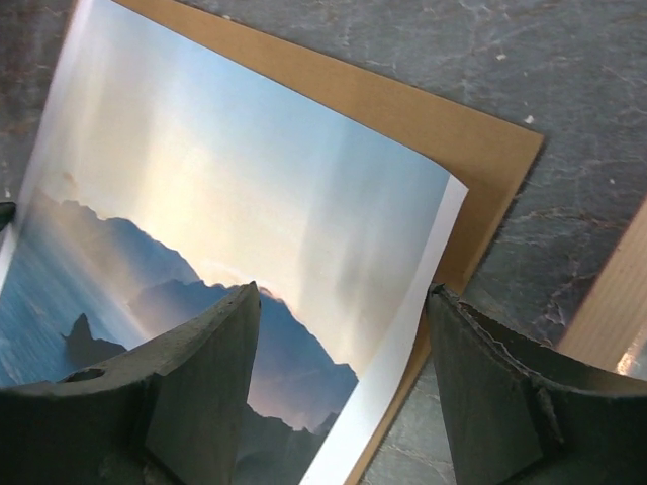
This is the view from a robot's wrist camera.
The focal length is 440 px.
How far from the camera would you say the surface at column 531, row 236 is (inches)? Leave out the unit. 5.8
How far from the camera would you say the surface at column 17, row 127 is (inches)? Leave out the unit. 13.1
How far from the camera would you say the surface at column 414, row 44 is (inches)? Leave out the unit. 6.7
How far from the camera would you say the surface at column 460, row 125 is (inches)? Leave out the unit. 6.3
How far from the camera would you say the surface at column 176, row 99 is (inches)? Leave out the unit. 9.5
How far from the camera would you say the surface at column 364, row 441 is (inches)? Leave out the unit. 7.0
